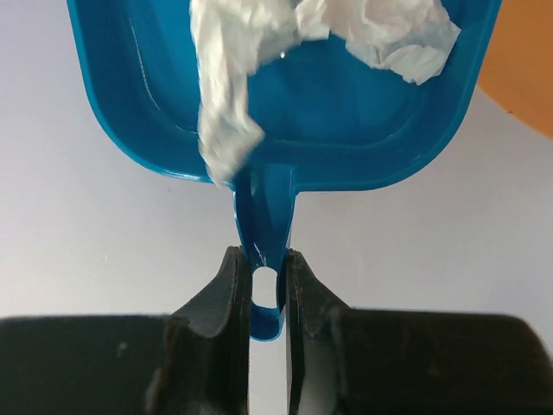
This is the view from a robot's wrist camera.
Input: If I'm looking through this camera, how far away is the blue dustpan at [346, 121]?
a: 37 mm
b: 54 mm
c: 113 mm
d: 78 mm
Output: c: 113 mm
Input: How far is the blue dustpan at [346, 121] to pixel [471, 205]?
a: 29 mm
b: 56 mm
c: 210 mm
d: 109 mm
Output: c: 210 mm
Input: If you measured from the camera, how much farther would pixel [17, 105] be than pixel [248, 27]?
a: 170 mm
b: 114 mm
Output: b: 114 mm
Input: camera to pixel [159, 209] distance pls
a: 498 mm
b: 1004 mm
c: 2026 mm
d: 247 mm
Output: d: 247 mm
